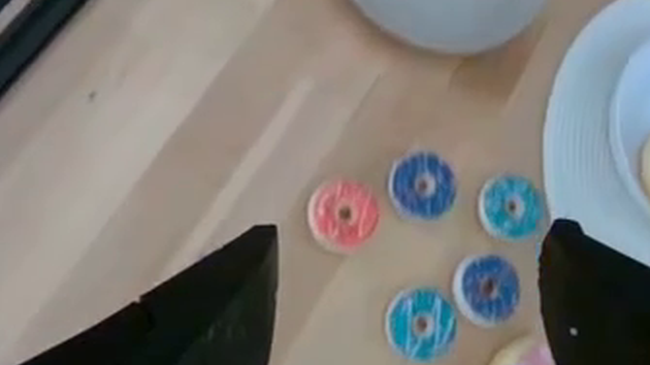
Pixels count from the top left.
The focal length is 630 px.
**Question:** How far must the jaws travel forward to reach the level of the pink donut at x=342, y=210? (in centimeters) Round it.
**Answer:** 29 cm.

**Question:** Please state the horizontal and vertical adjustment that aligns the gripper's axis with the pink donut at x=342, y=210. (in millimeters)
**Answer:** 20 mm to the left, 133 mm down.

